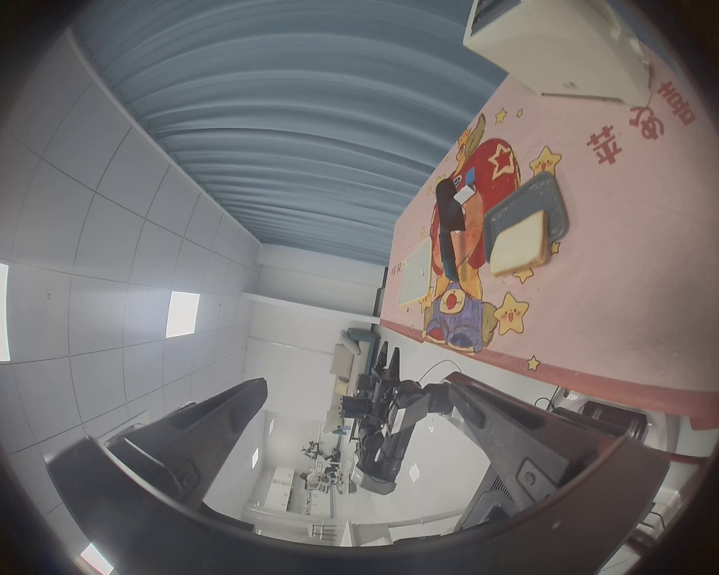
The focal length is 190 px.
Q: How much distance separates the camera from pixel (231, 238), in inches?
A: 111.5 in
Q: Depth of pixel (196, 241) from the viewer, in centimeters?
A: 198.1 cm
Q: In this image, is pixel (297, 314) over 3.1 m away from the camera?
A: yes
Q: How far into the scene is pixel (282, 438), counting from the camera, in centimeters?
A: 448.9 cm
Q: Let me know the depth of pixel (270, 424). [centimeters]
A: 447.0 cm
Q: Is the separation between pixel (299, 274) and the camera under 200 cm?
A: no
